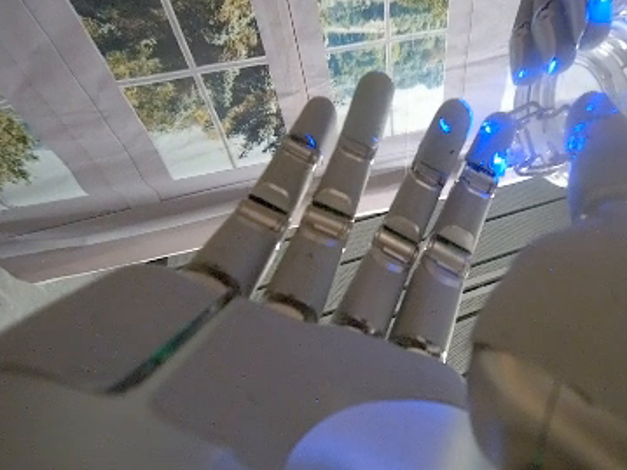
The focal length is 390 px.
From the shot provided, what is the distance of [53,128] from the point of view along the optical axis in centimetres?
75.5

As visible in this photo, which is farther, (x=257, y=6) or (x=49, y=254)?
(x=49, y=254)

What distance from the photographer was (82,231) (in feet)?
2.973

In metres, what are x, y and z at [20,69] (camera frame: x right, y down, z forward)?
(-0.402, -0.220, 0.681)

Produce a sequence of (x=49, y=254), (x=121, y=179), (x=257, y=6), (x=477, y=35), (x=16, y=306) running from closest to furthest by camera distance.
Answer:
(x=257, y=6), (x=477, y=35), (x=121, y=179), (x=49, y=254), (x=16, y=306)

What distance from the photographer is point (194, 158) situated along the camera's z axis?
0.825 meters

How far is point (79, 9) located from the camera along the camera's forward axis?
630 millimetres

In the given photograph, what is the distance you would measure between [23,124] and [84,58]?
0.154 m

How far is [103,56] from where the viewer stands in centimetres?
67.8

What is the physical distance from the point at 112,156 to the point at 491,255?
4.492 ft

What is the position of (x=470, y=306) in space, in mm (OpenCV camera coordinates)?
(634, 270, 1480)

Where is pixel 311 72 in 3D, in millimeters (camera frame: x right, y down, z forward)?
(3, -269, 722)

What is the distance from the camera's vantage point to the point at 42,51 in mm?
666

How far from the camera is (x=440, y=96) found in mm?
782

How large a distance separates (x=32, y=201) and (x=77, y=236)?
93mm

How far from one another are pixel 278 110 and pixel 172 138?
19.3 centimetres

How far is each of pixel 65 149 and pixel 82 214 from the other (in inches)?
5.70

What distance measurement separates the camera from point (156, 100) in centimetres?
73.6

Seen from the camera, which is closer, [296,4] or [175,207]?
[296,4]

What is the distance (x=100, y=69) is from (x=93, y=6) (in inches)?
3.47

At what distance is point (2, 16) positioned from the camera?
2.066ft

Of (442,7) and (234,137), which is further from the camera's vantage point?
(234,137)

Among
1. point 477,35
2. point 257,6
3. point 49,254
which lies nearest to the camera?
point 257,6
